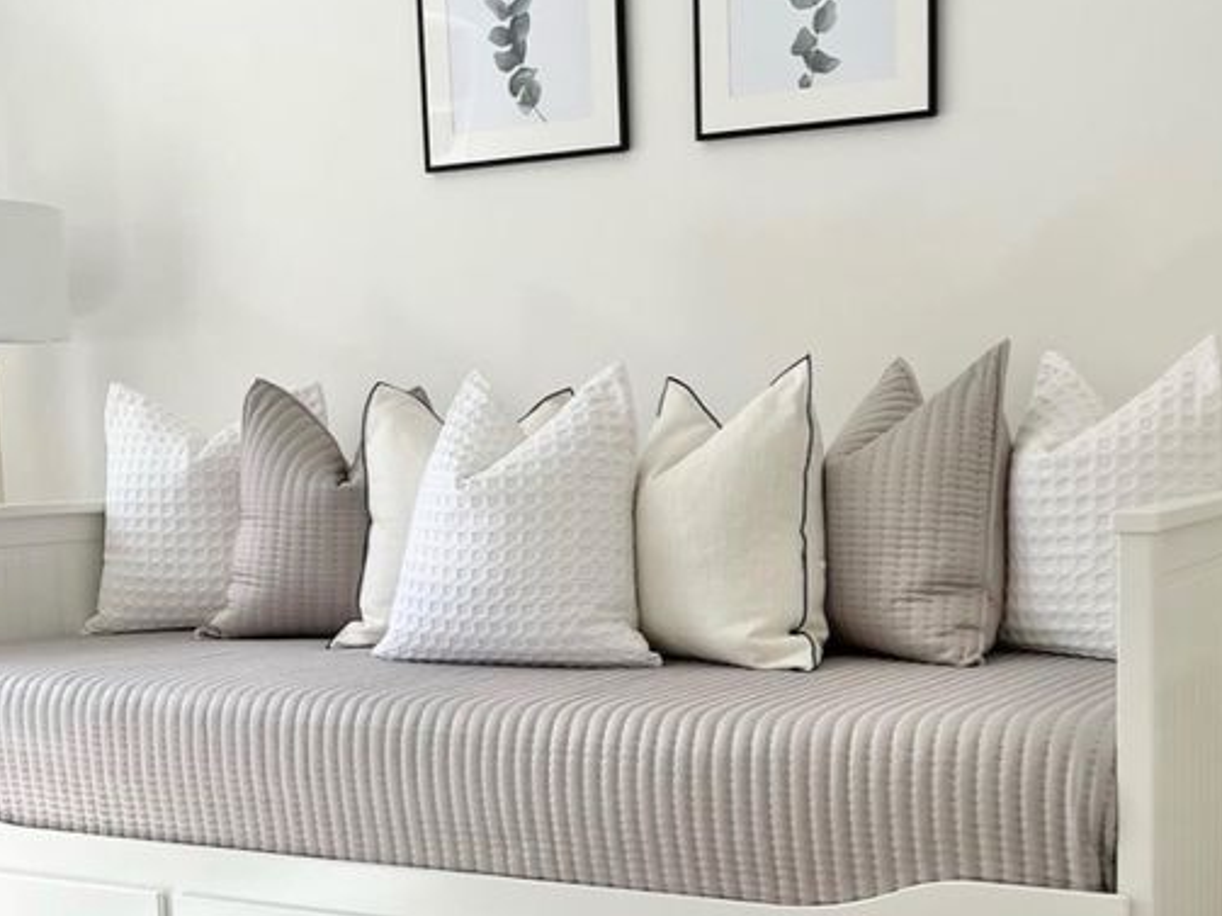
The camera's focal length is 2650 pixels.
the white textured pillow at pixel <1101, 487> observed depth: 11.8ft.
